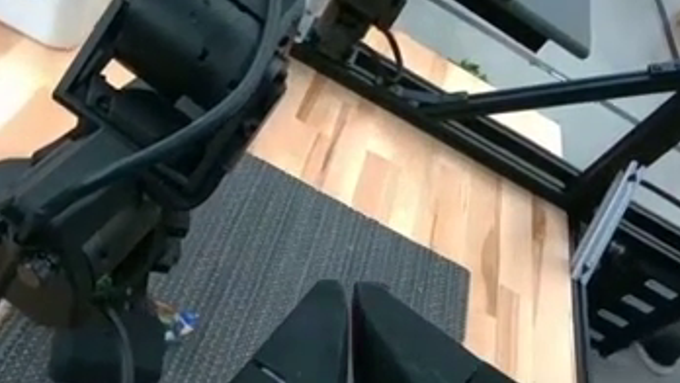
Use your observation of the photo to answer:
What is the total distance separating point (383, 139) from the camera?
72.9cm

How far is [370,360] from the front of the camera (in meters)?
0.087

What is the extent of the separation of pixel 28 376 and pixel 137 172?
8.79 inches

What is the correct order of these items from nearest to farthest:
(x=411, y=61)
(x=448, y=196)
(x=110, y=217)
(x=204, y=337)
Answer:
(x=110, y=217) → (x=204, y=337) → (x=448, y=196) → (x=411, y=61)

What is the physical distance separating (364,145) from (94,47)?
46.1 centimetres

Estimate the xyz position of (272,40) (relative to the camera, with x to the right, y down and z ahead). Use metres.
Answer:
(-0.029, -0.063, 0.263)

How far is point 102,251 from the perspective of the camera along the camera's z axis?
25.6 cm

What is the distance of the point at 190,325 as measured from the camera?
0.474 m

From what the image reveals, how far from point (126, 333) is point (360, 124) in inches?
17.93

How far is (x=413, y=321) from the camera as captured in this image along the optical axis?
89 mm

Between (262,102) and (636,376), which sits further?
(636,376)

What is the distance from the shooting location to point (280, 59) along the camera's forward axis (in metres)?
0.273

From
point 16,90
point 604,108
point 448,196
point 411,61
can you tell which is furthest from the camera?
point 604,108

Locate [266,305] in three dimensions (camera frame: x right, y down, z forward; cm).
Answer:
(-6.2, 9.5, 52.0)

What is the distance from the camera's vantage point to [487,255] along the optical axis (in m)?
0.693

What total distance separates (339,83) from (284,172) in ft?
0.590

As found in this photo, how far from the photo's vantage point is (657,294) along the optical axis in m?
0.869

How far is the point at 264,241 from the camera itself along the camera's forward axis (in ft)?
1.835

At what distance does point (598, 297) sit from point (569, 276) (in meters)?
0.188

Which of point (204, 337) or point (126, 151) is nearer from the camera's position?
point (126, 151)

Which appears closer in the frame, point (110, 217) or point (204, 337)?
point (110, 217)

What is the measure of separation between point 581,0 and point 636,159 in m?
0.443

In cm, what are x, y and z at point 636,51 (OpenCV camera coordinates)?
(153.3, -72.8, 342.1)
